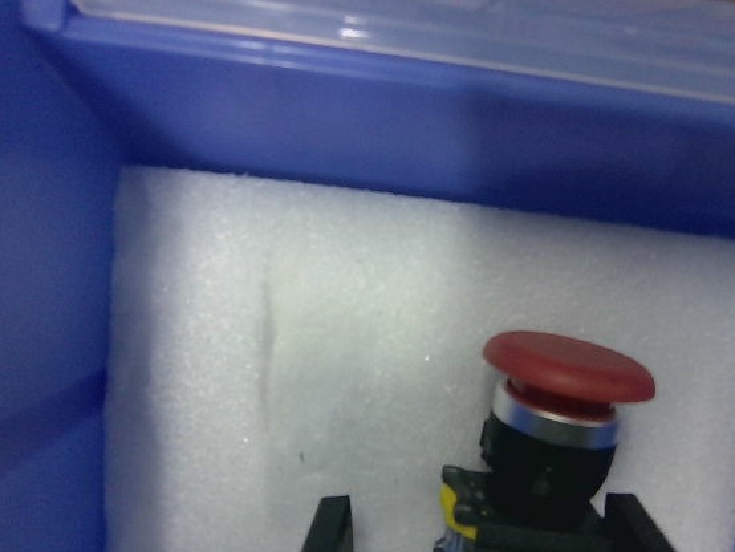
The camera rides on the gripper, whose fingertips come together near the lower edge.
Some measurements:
- Is the white foam at (266, 382) to the gripper's left or to its right?
- left
